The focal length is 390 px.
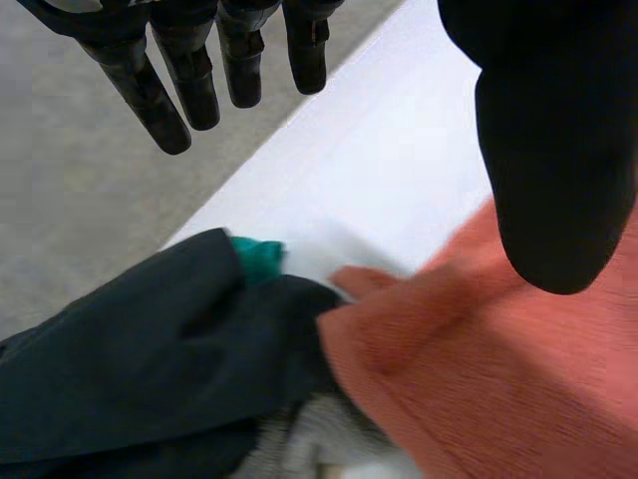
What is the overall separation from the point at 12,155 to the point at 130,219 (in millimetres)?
155

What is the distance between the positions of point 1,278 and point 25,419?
1.578 ft

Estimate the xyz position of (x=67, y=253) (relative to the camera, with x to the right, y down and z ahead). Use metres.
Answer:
(-0.358, 0.016, 0.550)

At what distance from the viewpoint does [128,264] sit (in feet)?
1.946

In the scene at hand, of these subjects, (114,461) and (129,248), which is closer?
(114,461)

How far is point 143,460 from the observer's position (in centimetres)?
17.2

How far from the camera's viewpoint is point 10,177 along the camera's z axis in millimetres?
486

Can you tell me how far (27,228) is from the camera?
51.6cm

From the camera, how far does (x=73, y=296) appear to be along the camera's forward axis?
57.8 centimetres

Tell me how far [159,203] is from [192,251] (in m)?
0.389

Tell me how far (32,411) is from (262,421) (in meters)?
0.102

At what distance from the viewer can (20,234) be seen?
0.515 meters

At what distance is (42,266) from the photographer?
543 millimetres

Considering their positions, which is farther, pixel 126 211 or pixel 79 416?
pixel 126 211

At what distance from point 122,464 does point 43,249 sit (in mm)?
476

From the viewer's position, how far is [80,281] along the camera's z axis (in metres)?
0.574

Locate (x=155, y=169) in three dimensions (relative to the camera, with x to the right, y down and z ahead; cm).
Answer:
(-23.5, -10.5, 55.6)

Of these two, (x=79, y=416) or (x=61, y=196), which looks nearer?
(x=79, y=416)

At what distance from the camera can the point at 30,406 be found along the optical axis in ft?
0.528

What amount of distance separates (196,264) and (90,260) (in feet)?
1.434

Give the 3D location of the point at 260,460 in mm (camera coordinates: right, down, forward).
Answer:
(-30, 111, 198)
